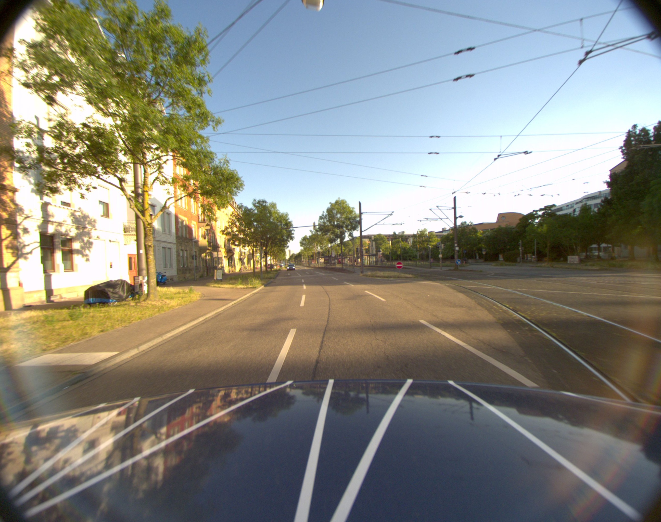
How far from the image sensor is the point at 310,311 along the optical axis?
8.15m

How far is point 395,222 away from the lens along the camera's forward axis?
27.5m

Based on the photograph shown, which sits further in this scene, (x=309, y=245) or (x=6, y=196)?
(x=309, y=245)

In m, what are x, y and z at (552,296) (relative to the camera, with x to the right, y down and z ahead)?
(7.76, 1.17, 8.16)

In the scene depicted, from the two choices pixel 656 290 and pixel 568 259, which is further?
pixel 568 259

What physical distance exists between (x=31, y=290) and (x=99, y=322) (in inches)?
305

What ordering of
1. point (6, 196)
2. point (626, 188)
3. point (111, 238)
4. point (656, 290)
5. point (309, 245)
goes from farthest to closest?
point (309, 245)
point (626, 188)
point (111, 238)
point (6, 196)
point (656, 290)

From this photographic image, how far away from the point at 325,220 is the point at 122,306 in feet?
102

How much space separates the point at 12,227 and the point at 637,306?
22507 mm

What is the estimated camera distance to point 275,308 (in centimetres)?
908

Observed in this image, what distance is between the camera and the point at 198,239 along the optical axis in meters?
31.4

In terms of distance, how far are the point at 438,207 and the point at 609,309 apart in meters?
21.9

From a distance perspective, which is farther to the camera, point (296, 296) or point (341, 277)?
point (341, 277)

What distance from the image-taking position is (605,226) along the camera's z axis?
29566 mm

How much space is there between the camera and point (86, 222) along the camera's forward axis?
13.8 m

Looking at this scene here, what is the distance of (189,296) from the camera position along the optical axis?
1210 centimetres

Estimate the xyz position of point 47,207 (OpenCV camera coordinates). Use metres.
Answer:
(-14.10, -2.77, 11.50)

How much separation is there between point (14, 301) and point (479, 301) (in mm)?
18540

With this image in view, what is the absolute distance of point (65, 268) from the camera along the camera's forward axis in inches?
500

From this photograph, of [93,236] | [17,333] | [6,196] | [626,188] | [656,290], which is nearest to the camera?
[17,333]

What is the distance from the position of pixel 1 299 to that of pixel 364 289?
15.5 metres

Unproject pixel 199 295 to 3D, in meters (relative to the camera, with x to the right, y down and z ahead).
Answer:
(-7.16, 1.71, 12.60)

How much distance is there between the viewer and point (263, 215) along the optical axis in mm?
21133
